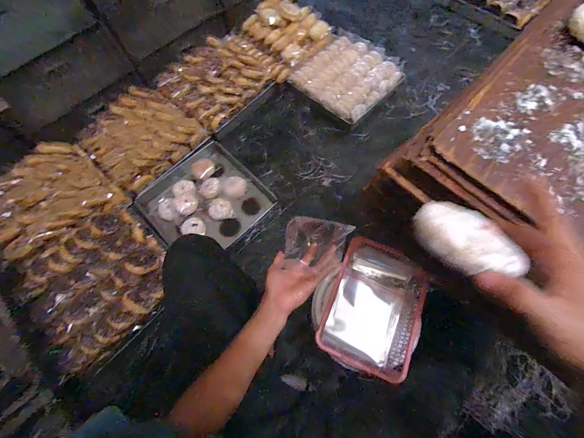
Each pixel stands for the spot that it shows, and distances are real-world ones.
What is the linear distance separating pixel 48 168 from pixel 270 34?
1095 millimetres

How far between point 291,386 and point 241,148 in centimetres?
94.6

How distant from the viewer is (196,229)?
0.997m

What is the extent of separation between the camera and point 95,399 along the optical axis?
2.507ft

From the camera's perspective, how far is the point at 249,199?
3.455ft

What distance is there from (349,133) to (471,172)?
0.914 metres

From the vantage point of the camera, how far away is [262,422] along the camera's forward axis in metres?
0.479

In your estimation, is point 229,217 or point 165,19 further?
point 165,19

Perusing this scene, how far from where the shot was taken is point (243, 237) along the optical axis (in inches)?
38.67

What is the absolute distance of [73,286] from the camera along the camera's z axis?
81.3 centimetres

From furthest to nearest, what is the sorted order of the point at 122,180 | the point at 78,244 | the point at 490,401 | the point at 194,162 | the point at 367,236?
the point at 194,162 → the point at 122,180 → the point at 78,244 → the point at 367,236 → the point at 490,401

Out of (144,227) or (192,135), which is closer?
(144,227)

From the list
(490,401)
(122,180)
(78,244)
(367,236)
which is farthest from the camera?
(122,180)

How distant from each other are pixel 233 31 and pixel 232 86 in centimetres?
43.0

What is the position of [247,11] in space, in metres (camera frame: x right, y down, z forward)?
(-0.234, -1.098, 1.357)

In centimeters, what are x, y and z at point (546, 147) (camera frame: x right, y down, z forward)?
(31.3, -8.8, 31.5)

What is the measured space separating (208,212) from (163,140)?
1.096ft

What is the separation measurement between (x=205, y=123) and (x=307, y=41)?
25.62 inches

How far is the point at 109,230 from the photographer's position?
893 mm

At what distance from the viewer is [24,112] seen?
95.2 centimetres

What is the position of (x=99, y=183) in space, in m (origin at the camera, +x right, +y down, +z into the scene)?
(-0.753, -0.138, 1.004)

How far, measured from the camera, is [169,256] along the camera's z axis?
2.849 ft

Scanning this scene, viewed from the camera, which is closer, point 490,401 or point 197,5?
point 490,401
